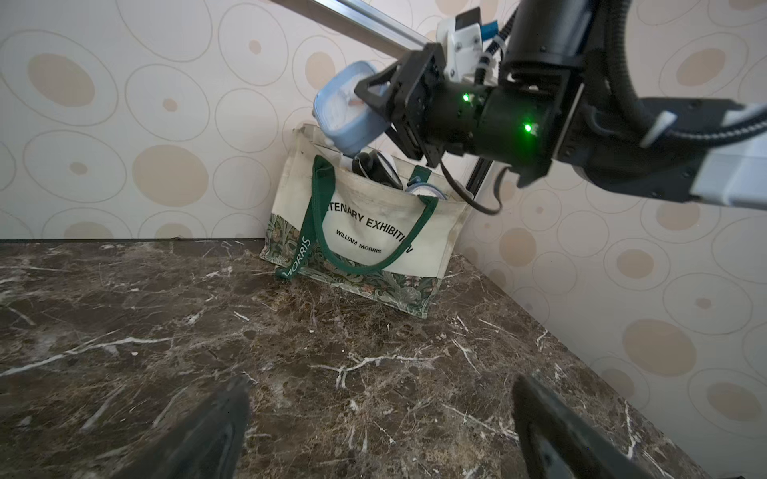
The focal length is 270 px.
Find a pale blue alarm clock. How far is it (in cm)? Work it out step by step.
Pixel: (340, 111)
Opposite edges: (332, 78), (378, 136)
Span in pixels = sqrt((378 - 332)^2 + (136 - 78)^2) = 74 px
Physical span ≈ 7.9 cm
Depth = focal length * physical span / span in pixels = 270 * 7.9 / 74 = 28.8 cm
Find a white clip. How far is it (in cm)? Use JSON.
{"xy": [659, 126], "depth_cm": 15.9}
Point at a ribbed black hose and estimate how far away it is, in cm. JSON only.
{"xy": [620, 50], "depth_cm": 16.9}
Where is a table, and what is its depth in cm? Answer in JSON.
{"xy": [166, 331], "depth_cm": 34.1}
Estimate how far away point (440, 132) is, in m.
0.25
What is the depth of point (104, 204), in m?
0.44
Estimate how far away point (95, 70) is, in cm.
35.9
